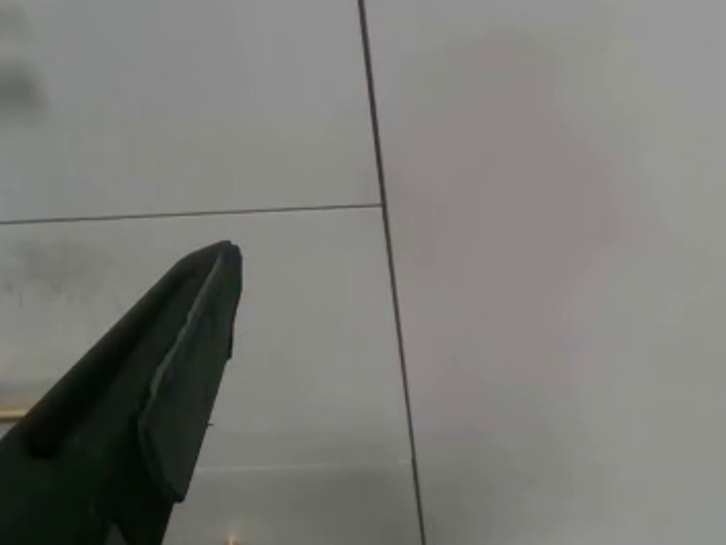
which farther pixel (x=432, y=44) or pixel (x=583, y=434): Pixel (x=583, y=434)
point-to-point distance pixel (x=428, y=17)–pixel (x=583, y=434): 12.9 inches
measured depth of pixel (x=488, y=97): 10.9 inches
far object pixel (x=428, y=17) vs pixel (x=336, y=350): Pixel (x=336, y=350)
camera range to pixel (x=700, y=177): 11.8 inches
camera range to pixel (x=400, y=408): 17.5 inches
